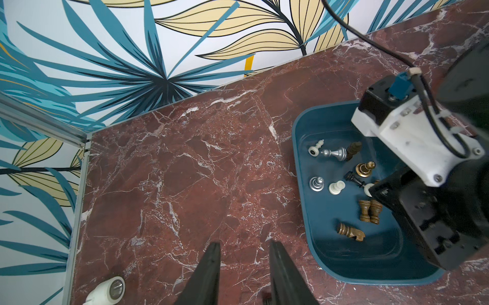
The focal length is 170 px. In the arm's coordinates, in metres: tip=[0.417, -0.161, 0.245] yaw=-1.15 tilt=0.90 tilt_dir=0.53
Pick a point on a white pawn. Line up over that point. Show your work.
White pawn: at (335, 187)
Going straight down, the gripper lands at: (263, 238)
Gap right in the image ≈ 0.127 m
Gap up in the image ≈ 0.073 m
Image right, in the arm's axes = (cos(yaw), sin(yaw)) = (cos(-1.15), sin(-1.15)) = (0.408, -0.913)
Image up, in the arm's axes = (-sin(yaw), cos(yaw)) = (0.913, 0.408)
Move = gap right * image right + gap up * image up = 0.127 * (0.408, -0.913) + 0.073 * (0.913, 0.408) = (0.118, -0.086) m
Goal = tip + move = (0.417, -0.161) + (0.118, -0.086) = (0.535, -0.247) m
Length of the move = sqrt(0.118^2 + (-0.086)^2) = 0.146 m
Lined up to begin with (within 0.02 m)? 0.146 >= 0.02, so no
